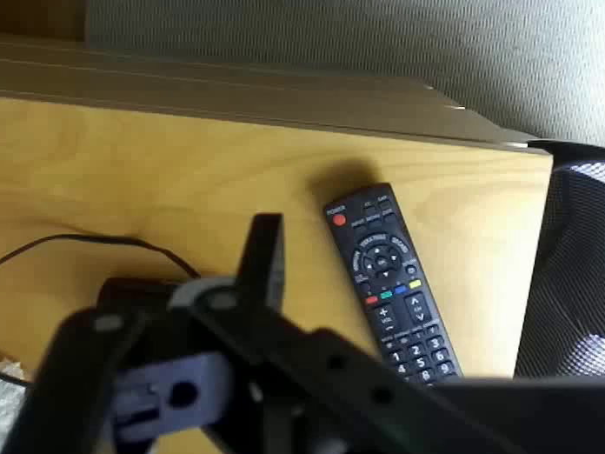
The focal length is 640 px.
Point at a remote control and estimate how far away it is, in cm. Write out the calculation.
Location: (388, 279)
Opposite edges: (359, 301), (424, 276)
Apparent size = sqrt((424 - 359)^2 + (301 - 276)^2) = 70 px
Actual size: about 4.9 cm
Depth = focal length * actual size / apparent size = 640 * 4.9 / 70 = 44.8 cm
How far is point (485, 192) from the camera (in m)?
0.45
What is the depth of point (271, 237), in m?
0.14
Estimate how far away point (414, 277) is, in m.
0.44
